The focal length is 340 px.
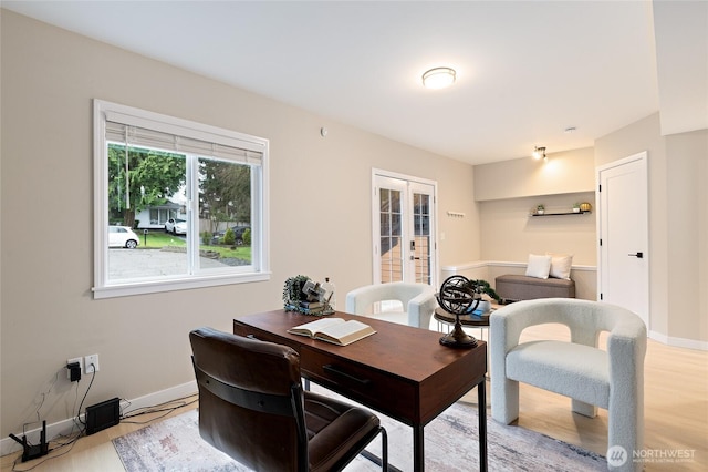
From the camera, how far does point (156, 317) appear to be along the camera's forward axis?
2.47 metres

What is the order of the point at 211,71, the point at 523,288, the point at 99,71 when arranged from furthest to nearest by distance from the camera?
1. the point at 523,288
2. the point at 211,71
3. the point at 99,71

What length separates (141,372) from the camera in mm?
2391

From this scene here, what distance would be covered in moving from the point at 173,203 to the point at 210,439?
2004 mm

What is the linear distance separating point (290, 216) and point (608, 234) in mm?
4184

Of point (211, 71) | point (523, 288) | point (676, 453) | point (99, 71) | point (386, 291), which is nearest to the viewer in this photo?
point (676, 453)

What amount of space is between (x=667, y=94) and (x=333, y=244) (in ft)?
10.3

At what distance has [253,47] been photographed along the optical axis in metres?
2.33

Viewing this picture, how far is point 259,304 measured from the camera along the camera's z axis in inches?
121

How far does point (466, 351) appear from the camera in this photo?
1.33 meters

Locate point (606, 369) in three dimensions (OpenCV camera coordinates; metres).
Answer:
(1.37, 0.72, 1.82)

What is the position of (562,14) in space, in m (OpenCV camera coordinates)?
(1.25, -1.33, 2.02)

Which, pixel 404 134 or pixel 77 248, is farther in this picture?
pixel 404 134

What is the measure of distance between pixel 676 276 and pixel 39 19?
19.1 ft

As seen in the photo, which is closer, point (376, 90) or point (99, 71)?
point (99, 71)

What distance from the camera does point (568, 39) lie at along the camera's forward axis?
227 cm

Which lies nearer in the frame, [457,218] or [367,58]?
[367,58]

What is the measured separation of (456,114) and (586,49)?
1.40 m

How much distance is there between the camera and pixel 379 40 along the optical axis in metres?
2.26

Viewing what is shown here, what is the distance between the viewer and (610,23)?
6.93 ft

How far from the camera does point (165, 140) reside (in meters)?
2.52

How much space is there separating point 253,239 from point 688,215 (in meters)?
4.45

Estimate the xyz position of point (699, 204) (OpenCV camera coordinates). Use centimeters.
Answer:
(354, -32, 344)
